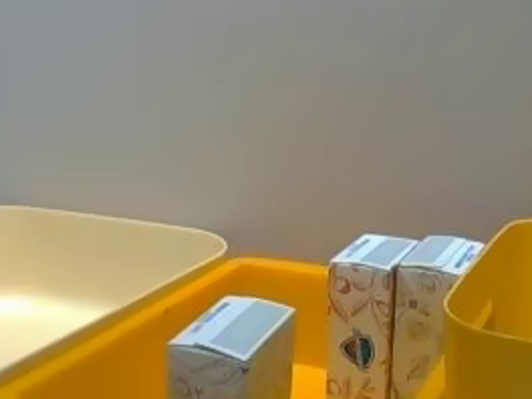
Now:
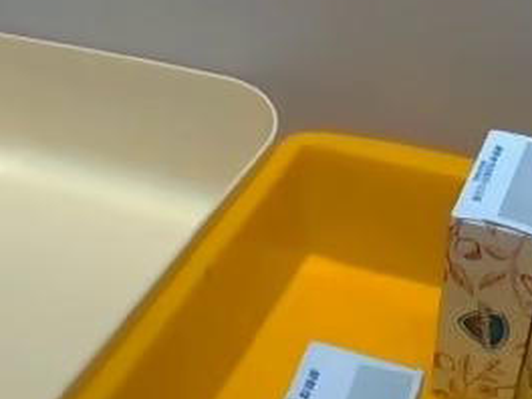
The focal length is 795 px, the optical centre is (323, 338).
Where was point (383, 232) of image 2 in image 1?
[300, 328]
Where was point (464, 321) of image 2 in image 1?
[344, 347]
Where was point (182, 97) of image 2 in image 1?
[162, 245]
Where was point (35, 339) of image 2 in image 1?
hidden
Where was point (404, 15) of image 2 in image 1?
[313, 179]
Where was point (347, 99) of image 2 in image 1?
[277, 241]
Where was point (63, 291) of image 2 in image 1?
hidden
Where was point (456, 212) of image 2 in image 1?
[333, 260]
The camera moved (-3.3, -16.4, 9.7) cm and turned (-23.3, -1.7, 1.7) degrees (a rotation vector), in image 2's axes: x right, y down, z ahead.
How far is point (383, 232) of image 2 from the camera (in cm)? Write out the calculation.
In image 1: (300, 328)
Lens distortion: small
With the camera's turn undone = (300, 328) rotated by (23.3, 1.7, -1.7) degrees = (317, -16)
Parallax in y = -16 − 232 = -248 px
Pixels from centre = -16 − 338 = -354 px
Depth = (focal length × move down − pixels from centre × move ahead) ÷ parallax = (795 × (-16.4) − (-354) × 9.7) ÷ (-248) = (-13038 − (-3433.8)) ÷ (-248) = -9604.2 ÷ (-248) = 38.7 cm
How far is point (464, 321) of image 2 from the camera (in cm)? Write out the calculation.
In image 1: (344, 347)
Lens distortion: small
With the camera's turn undone = (344, 347) rotated by (23.3, 1.7, -1.7) degrees = (366, 5)
Parallax in y = 5 − 321 = -316 px
Pixels from centre = 5 − 338 = -333 px
Depth = (focal length × move down − pixels from centre × move ahead) ÷ parallax = (795 × (-16.4) − (-333) × 9.7) ÷ (-316) = (-13038 − (-3230.1)) ÷ (-316) = -9807.9 ÷ (-316) = 31.0 cm
